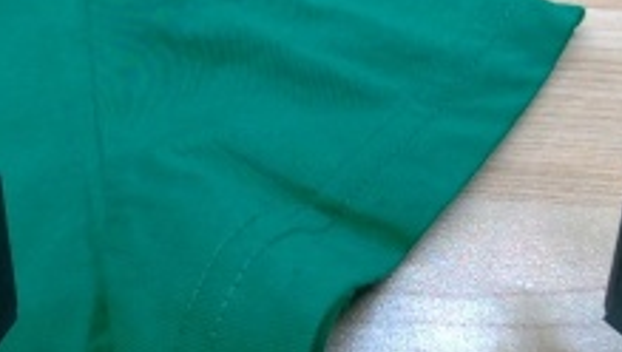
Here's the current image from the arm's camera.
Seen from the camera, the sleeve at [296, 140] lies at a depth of 5.1 inches.
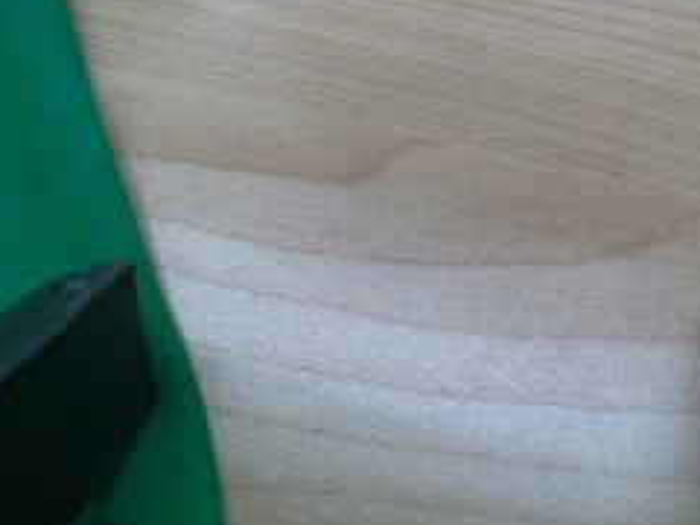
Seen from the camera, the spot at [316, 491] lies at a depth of 3.7 inches.
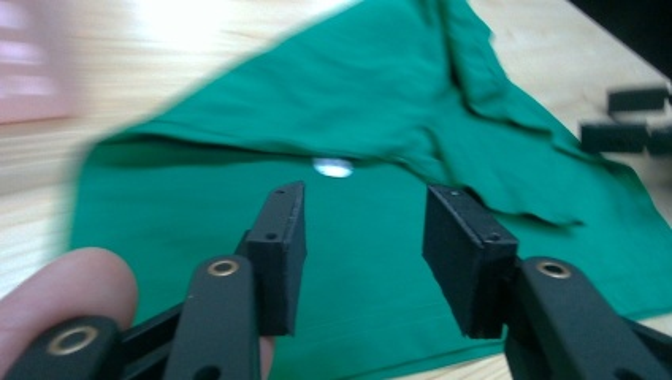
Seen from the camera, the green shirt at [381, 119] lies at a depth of 8.6 inches.
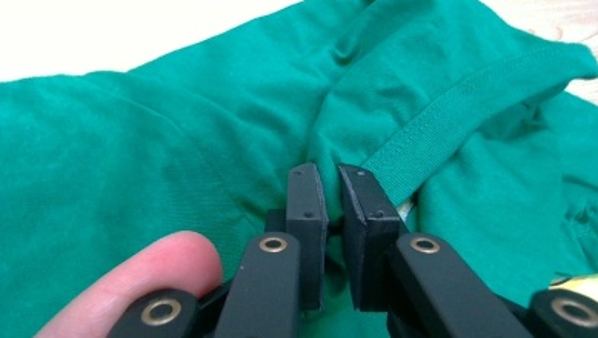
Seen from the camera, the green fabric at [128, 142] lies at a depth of 3.8 inches.
